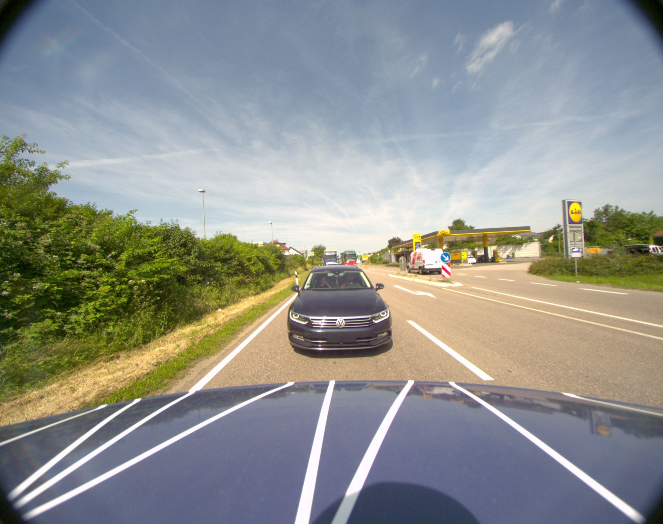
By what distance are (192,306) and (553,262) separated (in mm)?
23469

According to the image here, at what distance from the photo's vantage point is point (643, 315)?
20.2 feet

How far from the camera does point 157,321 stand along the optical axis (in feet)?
22.6

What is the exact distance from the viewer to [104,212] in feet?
28.0

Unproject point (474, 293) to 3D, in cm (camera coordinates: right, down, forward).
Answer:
(642, 133, 1056)

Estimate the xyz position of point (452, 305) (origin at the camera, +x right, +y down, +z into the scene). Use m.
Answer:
(4.23, 1.44, 8.23)

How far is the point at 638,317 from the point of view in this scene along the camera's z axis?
19.8 ft

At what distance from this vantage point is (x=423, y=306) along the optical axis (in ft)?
27.1

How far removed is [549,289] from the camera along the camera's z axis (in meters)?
11.3

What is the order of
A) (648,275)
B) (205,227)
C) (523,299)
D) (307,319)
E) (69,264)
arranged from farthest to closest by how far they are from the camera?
(205,227) → (648,275) → (523,299) → (69,264) → (307,319)

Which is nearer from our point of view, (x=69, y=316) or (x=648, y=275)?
(x=69, y=316)

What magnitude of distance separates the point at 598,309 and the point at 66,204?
1642cm

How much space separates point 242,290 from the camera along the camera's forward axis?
14.3m

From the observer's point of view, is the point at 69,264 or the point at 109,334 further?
the point at 69,264

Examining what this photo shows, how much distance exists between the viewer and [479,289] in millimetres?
11859

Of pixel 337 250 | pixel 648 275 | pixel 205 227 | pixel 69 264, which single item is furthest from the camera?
pixel 337 250

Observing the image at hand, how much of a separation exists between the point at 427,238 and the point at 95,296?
43875 mm

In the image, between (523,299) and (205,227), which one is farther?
(205,227)

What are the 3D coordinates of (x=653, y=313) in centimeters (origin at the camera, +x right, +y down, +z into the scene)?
(875, 134, 635)

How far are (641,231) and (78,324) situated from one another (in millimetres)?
96200

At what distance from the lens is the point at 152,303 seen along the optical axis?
693 centimetres

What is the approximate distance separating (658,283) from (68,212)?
945 inches

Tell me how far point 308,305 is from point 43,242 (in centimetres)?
735
